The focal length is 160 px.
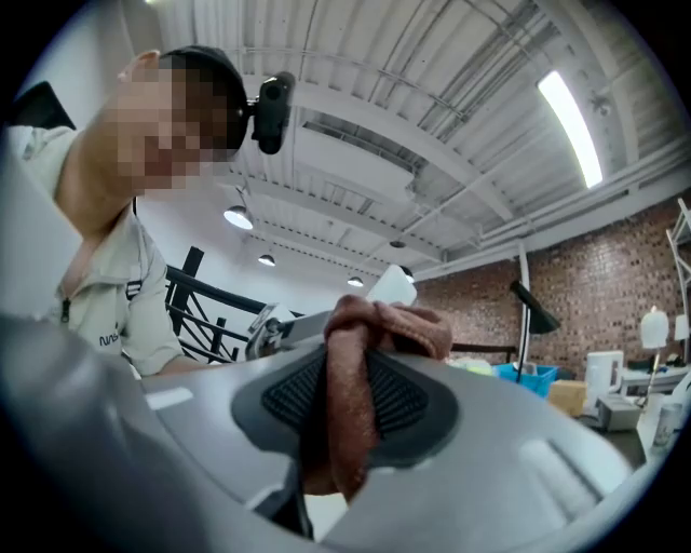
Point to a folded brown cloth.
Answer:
(374, 324)

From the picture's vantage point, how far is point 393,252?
4.345m

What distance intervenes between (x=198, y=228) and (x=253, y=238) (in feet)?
7.407

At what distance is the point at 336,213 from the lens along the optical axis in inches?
119.43

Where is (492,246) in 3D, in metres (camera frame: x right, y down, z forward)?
(2.486, -0.392, 2.215)

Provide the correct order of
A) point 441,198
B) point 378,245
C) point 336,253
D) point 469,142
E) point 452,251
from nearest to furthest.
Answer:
point 469,142, point 441,198, point 452,251, point 378,245, point 336,253

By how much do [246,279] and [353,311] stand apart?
6268 millimetres

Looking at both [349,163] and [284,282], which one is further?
[284,282]

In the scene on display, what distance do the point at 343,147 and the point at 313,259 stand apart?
4765 mm

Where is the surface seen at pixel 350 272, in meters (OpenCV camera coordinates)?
(0.140, 0.110, 6.307)

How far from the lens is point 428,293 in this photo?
12.333 feet

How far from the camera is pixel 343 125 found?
1531mm

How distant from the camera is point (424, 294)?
152.62 inches

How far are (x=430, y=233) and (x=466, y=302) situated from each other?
154.2 cm

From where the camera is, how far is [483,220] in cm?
221.9

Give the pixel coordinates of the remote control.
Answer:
[391, 285]

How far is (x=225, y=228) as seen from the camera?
465.6 cm

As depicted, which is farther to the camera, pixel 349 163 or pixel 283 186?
pixel 283 186

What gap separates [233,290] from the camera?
504.1 cm

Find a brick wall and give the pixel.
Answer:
(605,281)
